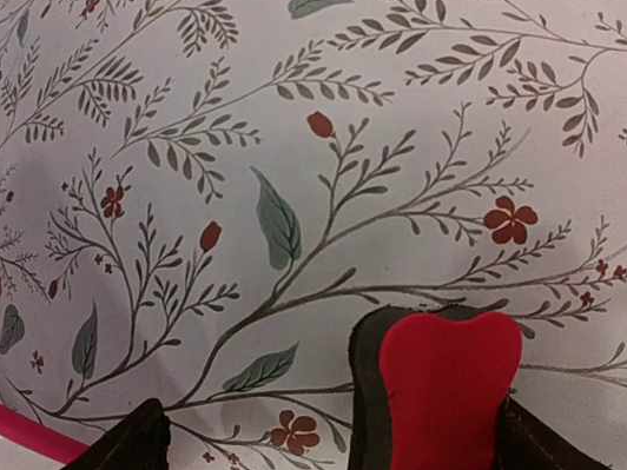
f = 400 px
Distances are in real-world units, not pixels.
range the spot at 362,37 to the spot at 338,81	0.7 inches.
camera range to the spot at 595,127	3.8 inches.
the spot at 595,127 distance from the spot at 57,235	8.1 inches.
the spot at 244,110 distance from viewpoint	5.1 inches.
